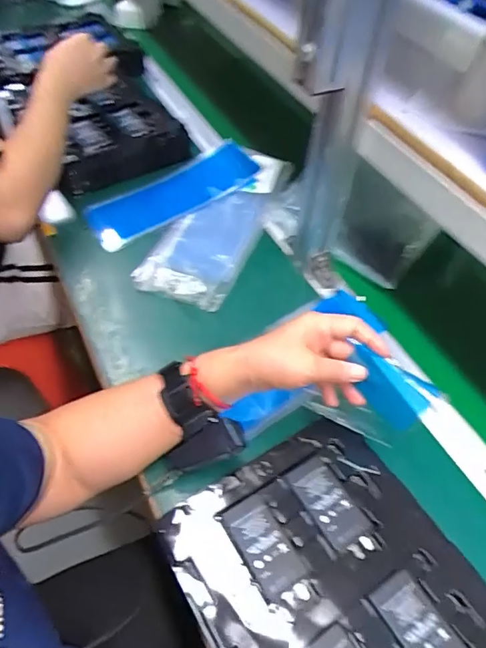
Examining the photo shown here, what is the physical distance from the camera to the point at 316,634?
14.95 inches

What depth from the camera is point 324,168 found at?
0.568 meters

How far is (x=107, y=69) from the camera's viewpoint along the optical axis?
2.227 feet

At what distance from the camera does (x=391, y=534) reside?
426 mm

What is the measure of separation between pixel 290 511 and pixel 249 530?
0.140 feet

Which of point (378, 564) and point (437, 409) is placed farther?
point (437, 409)

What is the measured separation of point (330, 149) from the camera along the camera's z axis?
1.788ft

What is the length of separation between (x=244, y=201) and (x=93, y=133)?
261mm

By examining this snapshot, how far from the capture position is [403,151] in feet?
1.498

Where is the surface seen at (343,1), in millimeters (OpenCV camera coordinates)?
(90, -290, 421)

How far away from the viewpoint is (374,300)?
0.617 metres

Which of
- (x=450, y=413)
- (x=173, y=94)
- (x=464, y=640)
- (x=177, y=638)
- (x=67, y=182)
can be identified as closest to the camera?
(x=464, y=640)

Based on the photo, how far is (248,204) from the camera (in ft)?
2.308

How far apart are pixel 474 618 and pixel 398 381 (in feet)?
0.658

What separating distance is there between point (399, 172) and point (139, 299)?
40.3 centimetres

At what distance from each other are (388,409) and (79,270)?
48.4cm

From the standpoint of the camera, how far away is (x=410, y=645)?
1.233ft

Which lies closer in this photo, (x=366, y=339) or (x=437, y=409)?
(x=366, y=339)

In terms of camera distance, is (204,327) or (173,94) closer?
(204,327)

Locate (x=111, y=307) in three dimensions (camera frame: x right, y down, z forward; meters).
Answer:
(-0.204, -0.025, 0.724)

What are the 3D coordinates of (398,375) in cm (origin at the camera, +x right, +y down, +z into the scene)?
(13.7, 4.6, 41.2)

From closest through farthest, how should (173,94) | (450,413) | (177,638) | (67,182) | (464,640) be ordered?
(464,640)
(450,413)
(177,638)
(67,182)
(173,94)

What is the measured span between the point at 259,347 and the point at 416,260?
12.88 inches
